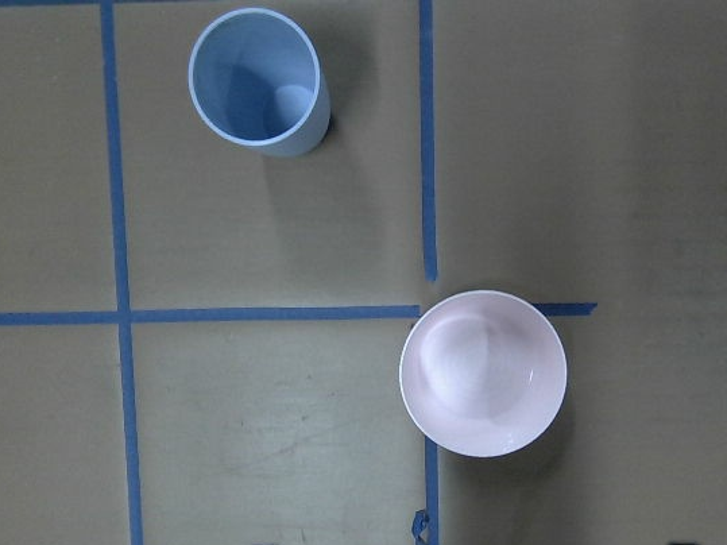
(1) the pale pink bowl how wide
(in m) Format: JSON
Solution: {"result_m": 0.120}
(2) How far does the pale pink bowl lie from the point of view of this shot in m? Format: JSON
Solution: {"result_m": 0.484}
